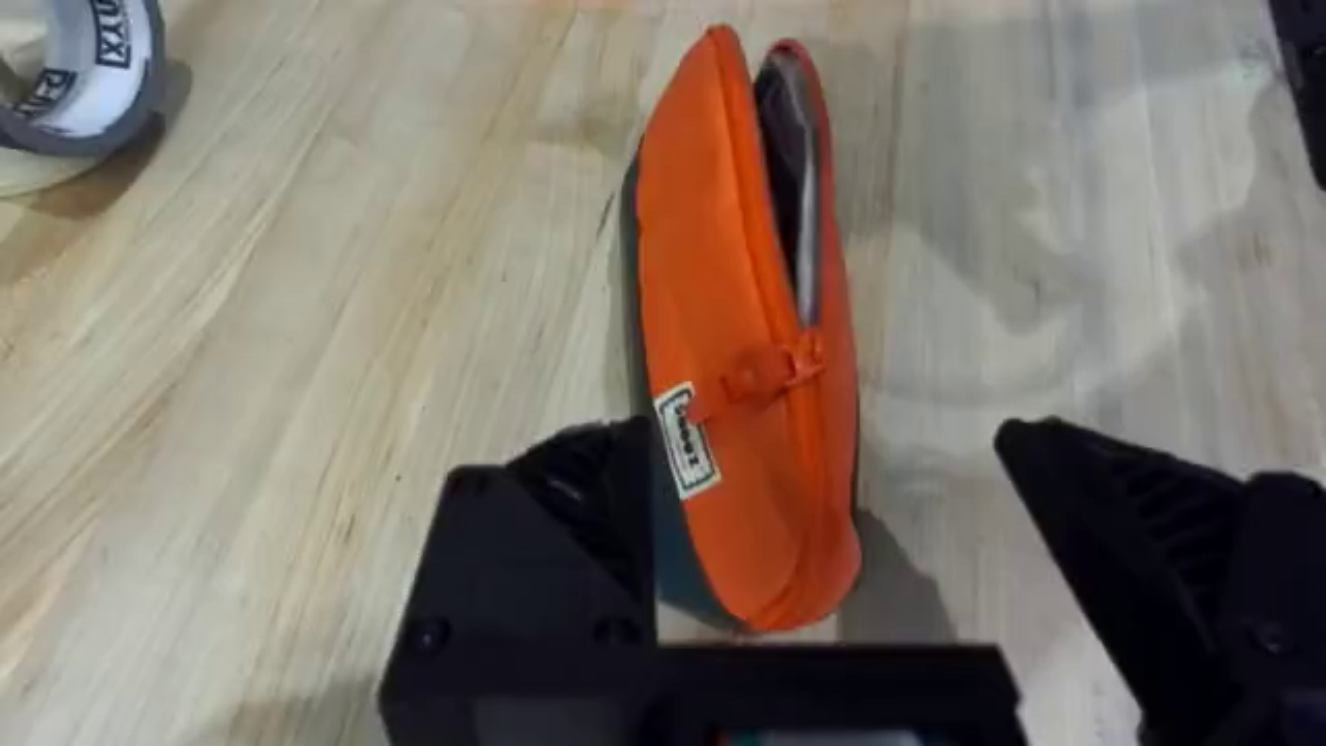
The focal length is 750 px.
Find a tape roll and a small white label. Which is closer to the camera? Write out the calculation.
Tape roll: at (85, 110), depth ≈ 30.4 cm
Small white label: at (693, 463), depth ≈ 25.2 cm
Compare the depths: 25.2 < 30.4
Answer: small white label
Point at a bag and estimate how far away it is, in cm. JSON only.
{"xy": [738, 309], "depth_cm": 23.5}
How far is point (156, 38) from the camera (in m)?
0.314
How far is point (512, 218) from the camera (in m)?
0.341
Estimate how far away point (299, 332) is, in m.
0.303
